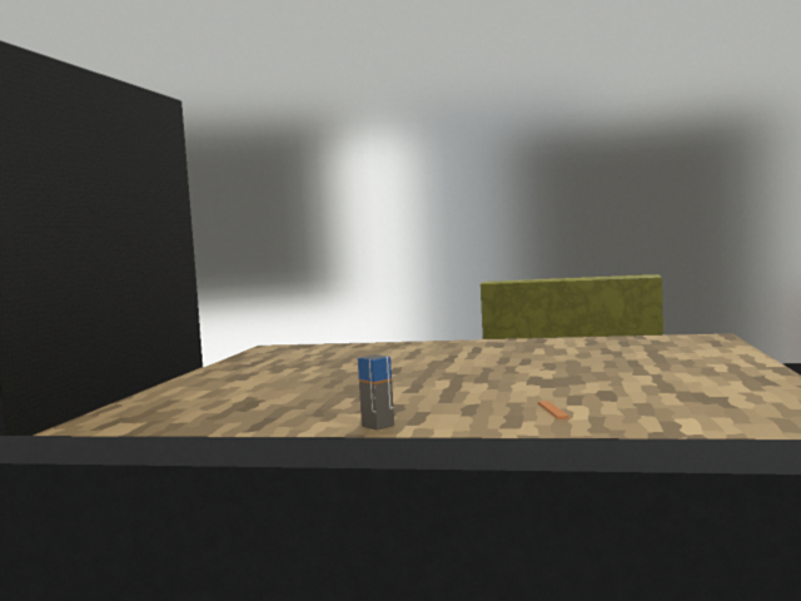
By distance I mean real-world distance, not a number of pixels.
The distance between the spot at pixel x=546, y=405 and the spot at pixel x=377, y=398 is 190 mm.
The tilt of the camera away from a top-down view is 85°.
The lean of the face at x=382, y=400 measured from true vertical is 0°.
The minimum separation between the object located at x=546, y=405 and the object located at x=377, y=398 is 164 mm.
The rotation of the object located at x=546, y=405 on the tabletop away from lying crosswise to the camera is 84°.
